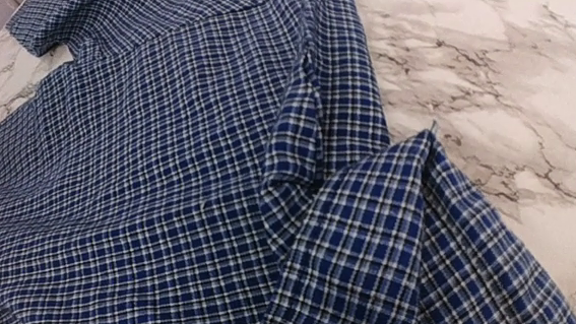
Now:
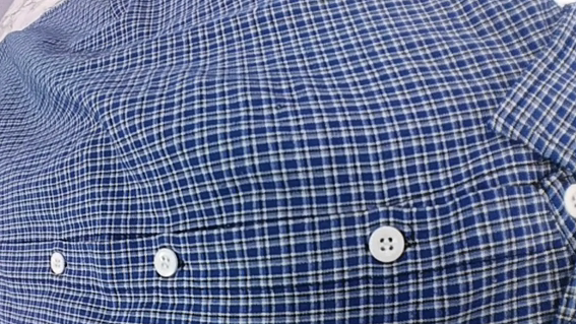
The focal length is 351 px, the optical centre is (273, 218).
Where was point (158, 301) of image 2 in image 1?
out of view
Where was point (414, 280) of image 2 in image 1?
out of view
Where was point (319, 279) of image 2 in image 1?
out of view
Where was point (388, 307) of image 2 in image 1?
out of view
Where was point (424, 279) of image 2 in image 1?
out of view
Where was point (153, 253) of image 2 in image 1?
out of view
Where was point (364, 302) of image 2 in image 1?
out of view
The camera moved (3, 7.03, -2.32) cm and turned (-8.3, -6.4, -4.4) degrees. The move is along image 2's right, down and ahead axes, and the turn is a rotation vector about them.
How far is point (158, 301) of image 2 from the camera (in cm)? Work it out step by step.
Same point in image 1: out of view, so can't triangulate
Depth ≈ 14.9 cm
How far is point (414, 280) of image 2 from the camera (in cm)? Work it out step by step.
Same point in image 1: out of view, so can't triangulate
Depth ≈ 11.5 cm
